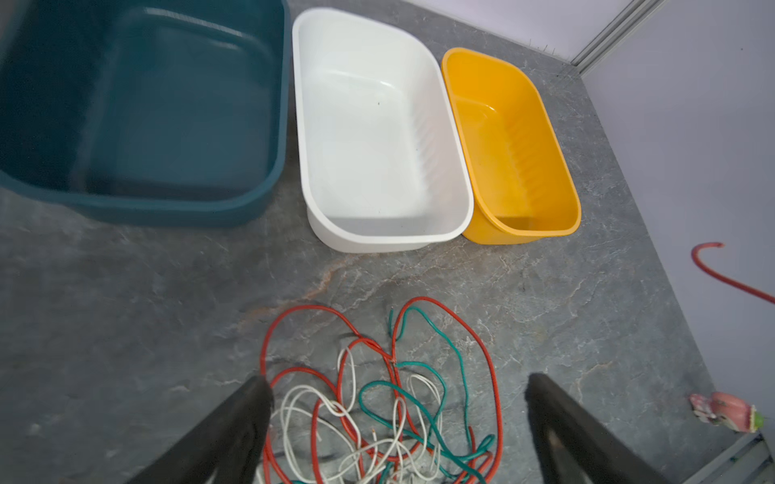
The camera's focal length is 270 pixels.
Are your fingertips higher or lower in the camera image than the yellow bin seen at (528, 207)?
Lower.
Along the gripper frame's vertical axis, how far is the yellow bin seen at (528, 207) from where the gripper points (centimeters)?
Down 5.1 cm.
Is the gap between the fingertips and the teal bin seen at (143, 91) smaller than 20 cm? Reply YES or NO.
NO.
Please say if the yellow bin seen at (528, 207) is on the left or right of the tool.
Right.
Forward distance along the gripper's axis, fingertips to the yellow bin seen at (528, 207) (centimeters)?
~30.5 cm.
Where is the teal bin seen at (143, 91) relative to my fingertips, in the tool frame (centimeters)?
Left 22.2 cm, up 8.8 cm and forward 21.8 cm.
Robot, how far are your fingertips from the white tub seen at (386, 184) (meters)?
~0.248 m.
